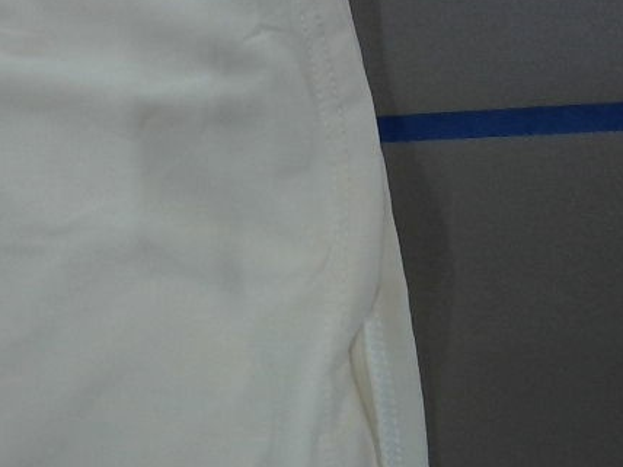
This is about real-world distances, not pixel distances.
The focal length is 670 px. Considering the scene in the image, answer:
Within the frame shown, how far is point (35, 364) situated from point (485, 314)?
0.183m

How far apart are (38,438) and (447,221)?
0.189 metres

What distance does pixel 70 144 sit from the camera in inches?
10.91

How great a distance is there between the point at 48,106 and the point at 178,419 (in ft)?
0.447

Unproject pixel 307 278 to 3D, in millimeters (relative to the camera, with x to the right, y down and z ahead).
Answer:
(-1, 17, 250)

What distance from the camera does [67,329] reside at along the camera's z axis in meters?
0.281

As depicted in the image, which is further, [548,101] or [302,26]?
[302,26]

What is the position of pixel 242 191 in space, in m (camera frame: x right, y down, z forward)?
(-0.026, -0.016, 0.257)

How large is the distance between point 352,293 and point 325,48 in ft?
0.301

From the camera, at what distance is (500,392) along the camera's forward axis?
0.791 ft

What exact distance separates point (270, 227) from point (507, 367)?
0.100m

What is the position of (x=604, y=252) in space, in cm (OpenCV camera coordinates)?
(10.1, 0.7, 22.9)

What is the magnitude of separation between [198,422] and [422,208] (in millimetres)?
119

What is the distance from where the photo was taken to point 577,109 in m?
0.227

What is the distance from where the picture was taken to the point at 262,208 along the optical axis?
254 mm

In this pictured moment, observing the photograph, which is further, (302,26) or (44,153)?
(44,153)

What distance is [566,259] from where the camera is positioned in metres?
0.232

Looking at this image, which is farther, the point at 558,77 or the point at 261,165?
the point at 261,165

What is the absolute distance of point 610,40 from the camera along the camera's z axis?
0.733 feet

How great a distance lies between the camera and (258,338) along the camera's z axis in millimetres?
258

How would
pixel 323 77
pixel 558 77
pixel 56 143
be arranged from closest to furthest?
pixel 558 77 → pixel 323 77 → pixel 56 143

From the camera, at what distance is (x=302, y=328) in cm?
25.2

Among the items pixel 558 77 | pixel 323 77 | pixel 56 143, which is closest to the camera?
pixel 558 77
